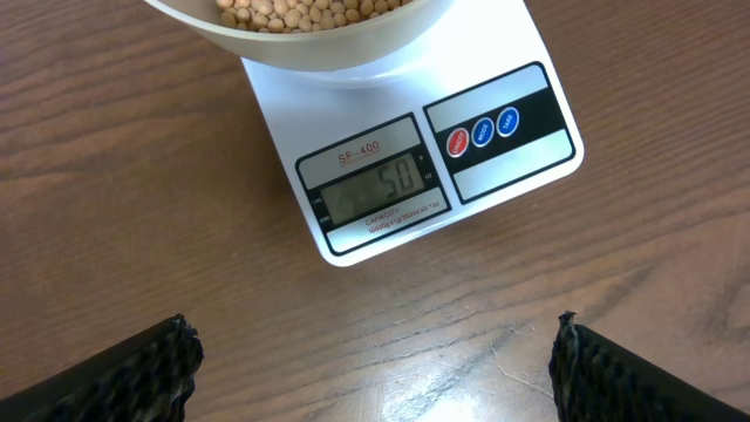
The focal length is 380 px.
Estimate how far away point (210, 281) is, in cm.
21.6
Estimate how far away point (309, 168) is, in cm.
19.8
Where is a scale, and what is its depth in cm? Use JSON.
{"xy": [425, 134], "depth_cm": 19.8}
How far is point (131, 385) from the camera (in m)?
0.075
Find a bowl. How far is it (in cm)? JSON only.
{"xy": [345, 47], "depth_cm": 13.1}
